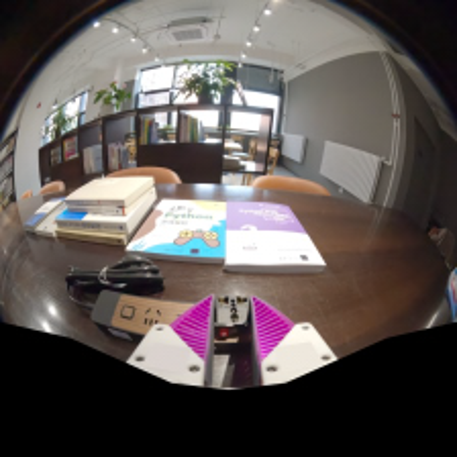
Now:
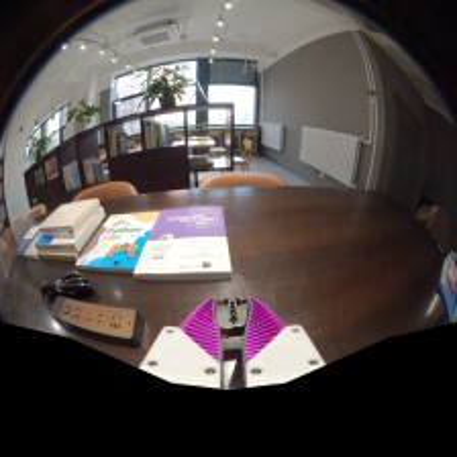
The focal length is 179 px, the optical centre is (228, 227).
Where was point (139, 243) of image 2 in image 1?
[218, 232]
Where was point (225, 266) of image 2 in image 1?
[319, 260]
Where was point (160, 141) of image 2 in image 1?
[195, 136]
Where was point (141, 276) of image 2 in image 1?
[235, 267]
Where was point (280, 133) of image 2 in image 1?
[302, 145]
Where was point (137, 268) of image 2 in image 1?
[228, 258]
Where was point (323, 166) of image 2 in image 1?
[342, 181]
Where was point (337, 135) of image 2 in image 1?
[359, 153]
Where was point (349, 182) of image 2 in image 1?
[368, 199]
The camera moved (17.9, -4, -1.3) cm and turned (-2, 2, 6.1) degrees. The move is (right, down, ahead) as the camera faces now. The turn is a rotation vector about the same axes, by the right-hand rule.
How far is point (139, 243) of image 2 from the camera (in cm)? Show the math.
Same point in image 1: (218, 232)
Lens distortion: too large to triangulate
Depth by eye ≈ 39.3 cm
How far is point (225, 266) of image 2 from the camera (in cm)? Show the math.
Same point in image 1: (319, 260)
Lens distortion: too large to triangulate
Depth by eye ≈ 33.4 cm
